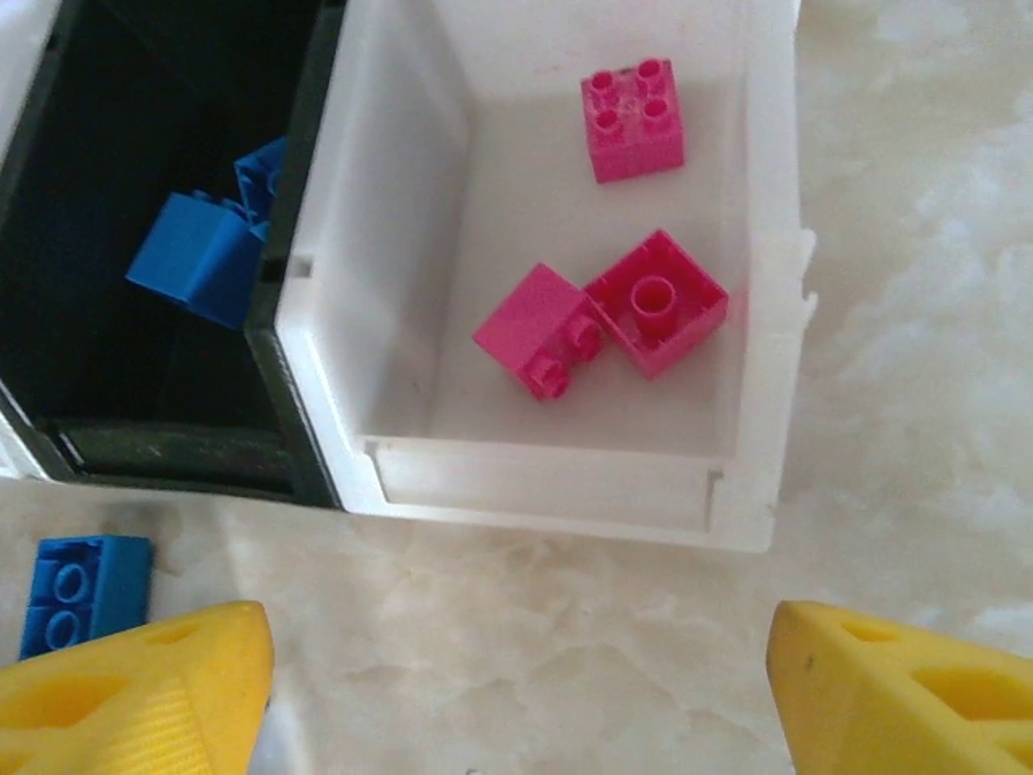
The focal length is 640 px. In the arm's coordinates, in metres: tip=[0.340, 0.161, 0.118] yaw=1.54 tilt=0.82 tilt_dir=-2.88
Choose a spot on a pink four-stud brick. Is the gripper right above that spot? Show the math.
Pink four-stud brick: at (633, 113)
Spot straight below the gripper: (622, 619)
Error right in the image ≈ 0.016 m
Error up in the image ≈ 0.164 m
Image right, in the arm's axes = (cos(yaw), sin(yaw)) = (cos(1.54), sin(1.54)) = (0.031, 1.000)
Image up, in the arm's axes = (-sin(yaw), cos(yaw)) = (-1.000, 0.031)
Move = error right · image right + error up · image up = 0.016 · (0.031, 1.000) + 0.164 · (-1.000, 0.031) = (-0.164, 0.021) m
New position = tip + move = (0.340, 0.161) + (-0.164, 0.021) = (0.176, 0.182) m
Distance to move = √((-0.164)² + 0.021²) = 0.165 m
Lined up (within 0.02 m)? 0.165 ≥ 0.02, so no
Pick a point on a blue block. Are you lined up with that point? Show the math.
Blue block: at (91, 582)
Spot straight below the gripper: (622, 619)
Error right in the image ≈ -0.184 m
Error up in the image ≈ 0.012 m
Image right, in the arm's axes = (cos(yaw), sin(yaw)) = (cos(1.54), sin(1.54)) = (0.031, 1.000)
Image up, in the arm's axes = (-sin(yaw), cos(yaw)) = (-1.000, 0.031)
Move = error right · image right + error up · image up = -0.184 · (0.031, 1.000) + 0.012 · (-1.000, 0.031) = (-0.018, -0.184) m
New position = tip + move = (0.340, 0.161) + (-0.018, -0.184) = (0.322, -0.023) m
Distance to move = √((-0.018)² + (-0.184)²) = 0.185 m
Lined up (within 0.02 m)? 0.185 ≥ 0.02, so no
